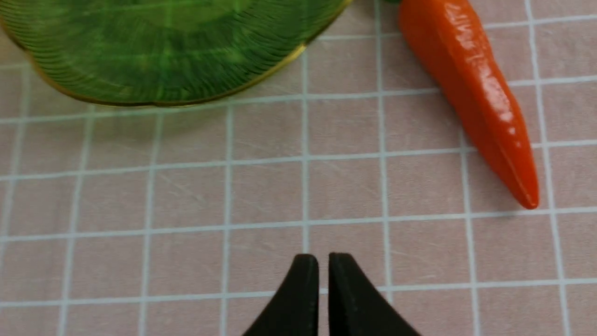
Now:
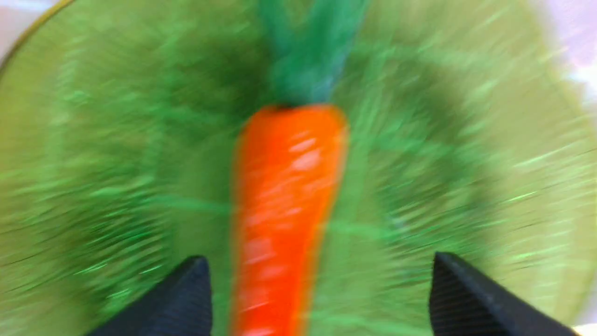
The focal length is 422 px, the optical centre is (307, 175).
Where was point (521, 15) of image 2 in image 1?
out of view
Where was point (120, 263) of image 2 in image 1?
out of view
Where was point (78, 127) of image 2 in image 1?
out of view
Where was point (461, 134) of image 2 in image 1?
out of view
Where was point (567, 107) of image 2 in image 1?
out of view
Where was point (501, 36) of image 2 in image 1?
out of view
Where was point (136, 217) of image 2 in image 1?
out of view
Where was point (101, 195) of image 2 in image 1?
out of view
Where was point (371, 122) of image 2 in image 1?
out of view
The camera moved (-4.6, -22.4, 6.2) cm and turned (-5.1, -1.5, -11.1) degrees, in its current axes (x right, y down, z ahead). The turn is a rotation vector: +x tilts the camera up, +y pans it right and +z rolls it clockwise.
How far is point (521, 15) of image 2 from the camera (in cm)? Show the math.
Match in image 1: out of view, so can't triangulate
Estimated depth: about 19.1 cm
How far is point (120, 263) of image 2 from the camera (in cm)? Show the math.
Match in image 1: out of view, so can't triangulate
Estimated depth: about 19.8 cm
